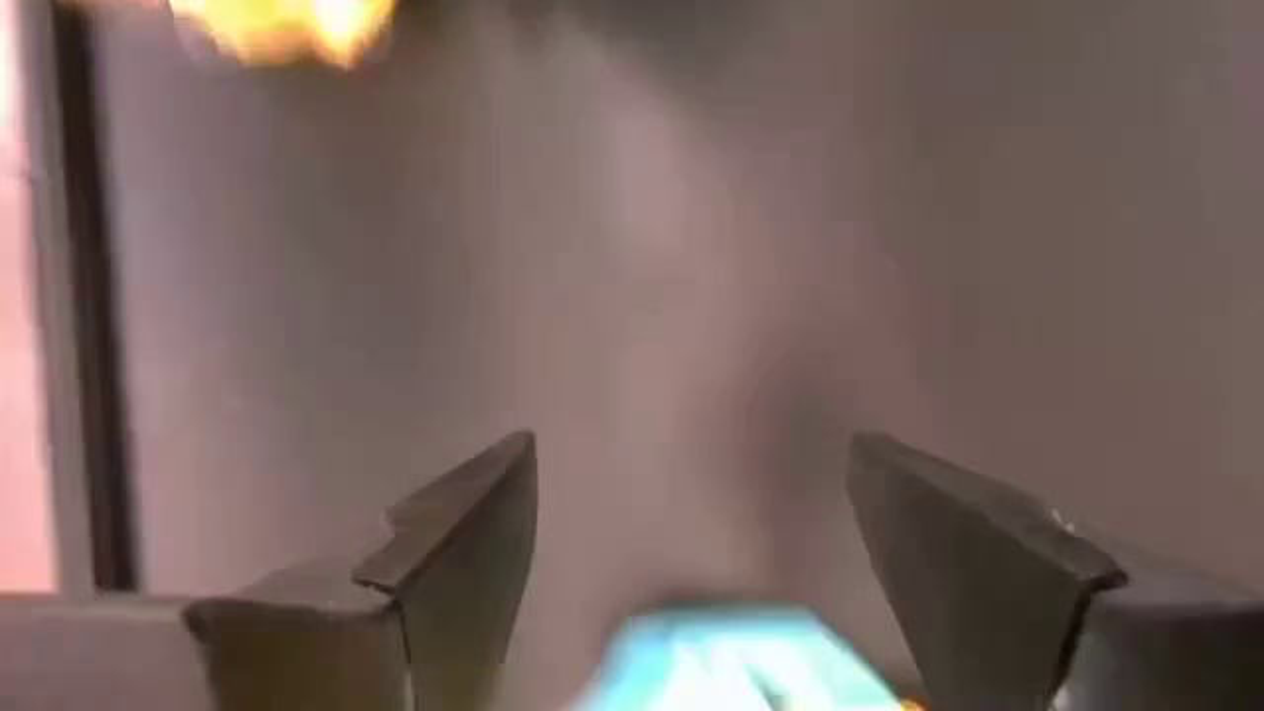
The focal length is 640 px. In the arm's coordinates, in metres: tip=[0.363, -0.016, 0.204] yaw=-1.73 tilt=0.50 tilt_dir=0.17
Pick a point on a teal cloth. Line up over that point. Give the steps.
Teal cloth: at (717, 658)
Spot straight below the gripper: (734, 454)
Offset right in the picture ≈ -0.008 m
Offset up in the picture ≈ -0.087 m
Picture right, in the arm's axes = (cos(yaw), sin(yaw)) = (cos(-1.73), sin(-1.73)) = (-0.159, -0.987)
Picture up, in the arm's axes = (-sin(yaw), cos(yaw)) = (0.987, -0.159)
Move = offset right × picture right + offset up × picture up = -0.008 × (-0.159, -0.987) + (-0.087) × (0.987, -0.159) = (-0.085, 0.022) m
New position = tip + move = (0.363, -0.016) + (-0.085, 0.022) = (0.278, 0.006) m
Distance to move = √((-0.085)² + 0.022²) = 0.088 m
Lined up before the move (within 0.02 m)? 0.088 ≥ 0.02, so no
